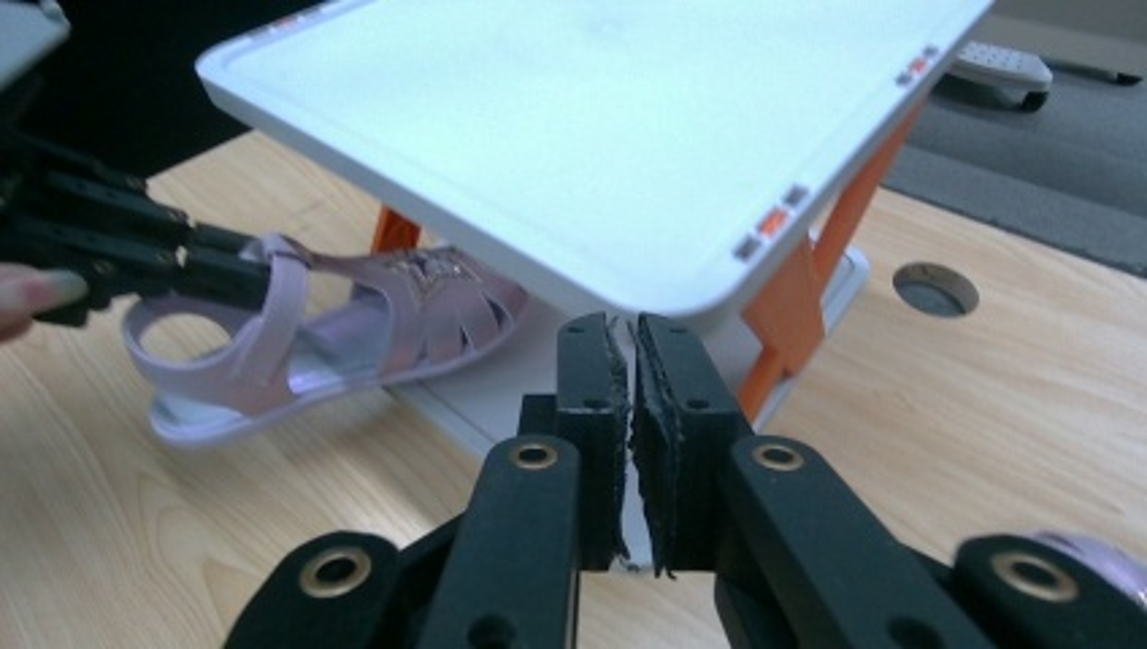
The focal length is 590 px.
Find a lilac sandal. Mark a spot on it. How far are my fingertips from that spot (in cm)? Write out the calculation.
Where the fingertips would meet: pixel (619, 358), depth ≈ 11.2 cm
Lilac sandal: pixel (431, 312), depth ≈ 28.2 cm
Forward = object depth - fingertip depth = 28.2 - 11.2 = 17.0 cm
Right of the fingertips ≈ -7.6 cm
Down from the fingertips ≈ -1.2 cm
Straight-line distance = √(forward² + right² + down²) = √(17.0² + (-7.6)² + (-1.2)²) = 18.7 cm
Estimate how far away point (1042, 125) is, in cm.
157.0
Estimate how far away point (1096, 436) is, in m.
0.29
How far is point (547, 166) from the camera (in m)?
0.18
